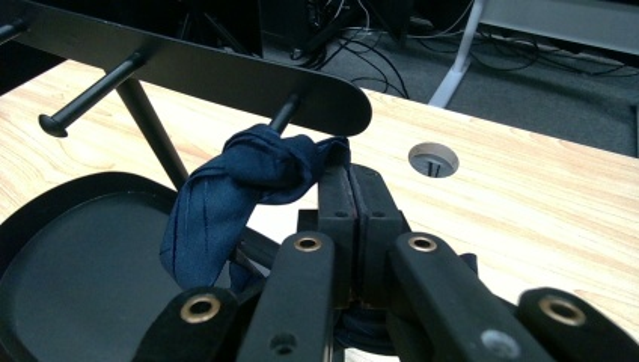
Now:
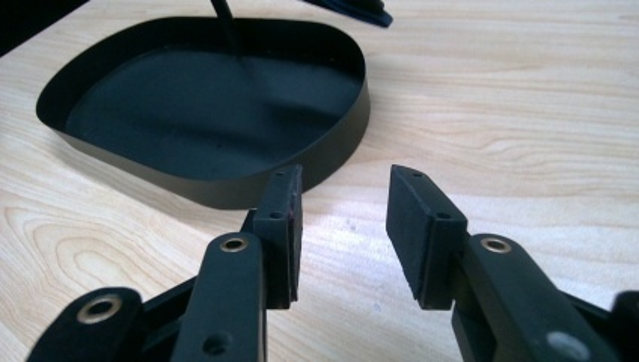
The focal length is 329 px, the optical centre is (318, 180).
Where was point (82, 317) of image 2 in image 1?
on the gripper
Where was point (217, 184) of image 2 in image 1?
out of view
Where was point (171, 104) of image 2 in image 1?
[129, 296]
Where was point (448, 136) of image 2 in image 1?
out of view
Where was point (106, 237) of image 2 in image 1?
out of view
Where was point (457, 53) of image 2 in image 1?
hidden
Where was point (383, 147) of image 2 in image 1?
out of view
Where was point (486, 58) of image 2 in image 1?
hidden
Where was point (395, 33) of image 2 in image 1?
hidden
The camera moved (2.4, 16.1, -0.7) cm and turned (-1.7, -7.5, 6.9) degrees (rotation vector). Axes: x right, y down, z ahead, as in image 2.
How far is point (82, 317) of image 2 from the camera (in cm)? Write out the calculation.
In image 1: it moves with the camera, so can't triangulate
Depth ≈ 5.4 cm
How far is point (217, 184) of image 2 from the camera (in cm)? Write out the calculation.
In image 1: out of view, so can't triangulate
Depth ≈ 17.0 cm
